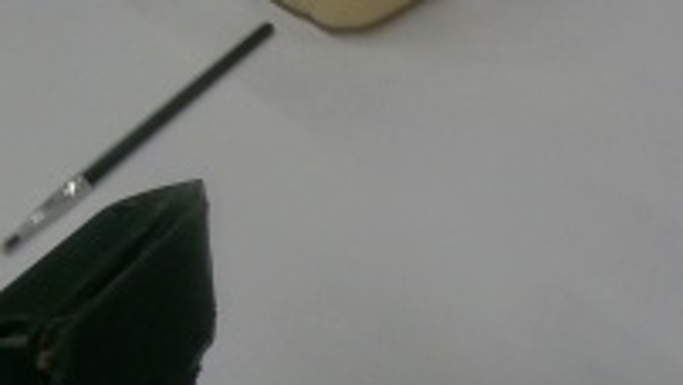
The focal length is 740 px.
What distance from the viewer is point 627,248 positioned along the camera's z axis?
0.239 m

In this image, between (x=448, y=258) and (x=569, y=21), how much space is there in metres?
0.152

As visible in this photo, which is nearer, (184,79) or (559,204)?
(559,204)

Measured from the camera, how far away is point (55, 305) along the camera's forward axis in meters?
0.069

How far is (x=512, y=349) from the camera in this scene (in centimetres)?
21.8

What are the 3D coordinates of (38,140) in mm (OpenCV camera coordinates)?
(-117, -21, 306)

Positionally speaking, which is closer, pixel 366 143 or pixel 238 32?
pixel 366 143

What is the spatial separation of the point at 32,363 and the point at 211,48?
288 mm

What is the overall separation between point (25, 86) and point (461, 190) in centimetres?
19.3

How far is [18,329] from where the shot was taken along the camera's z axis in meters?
0.067

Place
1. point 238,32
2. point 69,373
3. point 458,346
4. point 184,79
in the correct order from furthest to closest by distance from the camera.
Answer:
point 238,32, point 184,79, point 458,346, point 69,373

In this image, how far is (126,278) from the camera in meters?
0.076

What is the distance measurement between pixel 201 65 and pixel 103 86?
0.041 m

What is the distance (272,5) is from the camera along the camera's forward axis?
14.20 inches

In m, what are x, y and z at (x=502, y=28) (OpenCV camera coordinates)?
(0.075, -0.076, 0.333)

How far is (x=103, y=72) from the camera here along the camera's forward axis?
13.15 inches

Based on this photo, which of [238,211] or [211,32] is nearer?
[238,211]

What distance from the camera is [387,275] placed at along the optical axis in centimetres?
24.3

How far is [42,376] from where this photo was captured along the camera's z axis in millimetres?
65

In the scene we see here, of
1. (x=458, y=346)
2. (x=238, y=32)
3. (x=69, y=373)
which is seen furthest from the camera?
(x=238, y=32)

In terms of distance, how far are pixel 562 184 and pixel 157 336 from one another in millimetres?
209

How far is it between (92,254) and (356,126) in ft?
0.727

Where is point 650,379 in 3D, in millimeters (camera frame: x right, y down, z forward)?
(91, 55, 206)
